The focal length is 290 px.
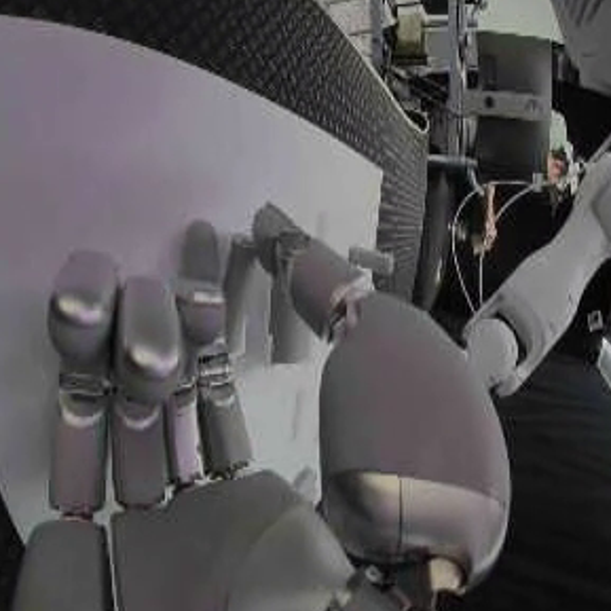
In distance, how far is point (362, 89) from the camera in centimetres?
27.2

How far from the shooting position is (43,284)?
7.4 cm

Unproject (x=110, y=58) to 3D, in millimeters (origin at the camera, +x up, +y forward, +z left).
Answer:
(79, 78, 73)

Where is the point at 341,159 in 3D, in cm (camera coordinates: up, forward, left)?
(10.5, 24.6, -3.5)

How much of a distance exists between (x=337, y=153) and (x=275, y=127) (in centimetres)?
8.7

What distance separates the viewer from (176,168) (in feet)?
0.377

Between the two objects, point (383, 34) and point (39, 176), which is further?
point (383, 34)

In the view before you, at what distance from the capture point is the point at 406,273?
0.593 meters

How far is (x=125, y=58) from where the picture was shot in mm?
83

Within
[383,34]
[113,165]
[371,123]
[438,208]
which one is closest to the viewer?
[113,165]

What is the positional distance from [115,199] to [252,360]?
121 mm

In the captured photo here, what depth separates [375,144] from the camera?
1.051 feet

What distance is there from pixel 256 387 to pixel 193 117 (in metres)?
0.146

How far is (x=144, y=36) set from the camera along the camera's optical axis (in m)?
0.087

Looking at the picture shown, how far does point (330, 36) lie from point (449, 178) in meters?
1.265

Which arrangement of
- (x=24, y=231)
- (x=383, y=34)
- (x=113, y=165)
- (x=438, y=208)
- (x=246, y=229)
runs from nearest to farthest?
(x=24, y=231) → (x=113, y=165) → (x=246, y=229) → (x=383, y=34) → (x=438, y=208)

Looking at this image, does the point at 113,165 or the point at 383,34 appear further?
the point at 383,34

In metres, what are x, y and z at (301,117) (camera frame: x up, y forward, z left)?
(0.108, 0.188, 0.000)

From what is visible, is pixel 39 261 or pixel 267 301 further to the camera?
pixel 267 301

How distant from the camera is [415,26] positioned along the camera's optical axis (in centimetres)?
102.9

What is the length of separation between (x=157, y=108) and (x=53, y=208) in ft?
0.183

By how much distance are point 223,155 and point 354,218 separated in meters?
0.178

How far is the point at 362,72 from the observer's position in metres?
0.267
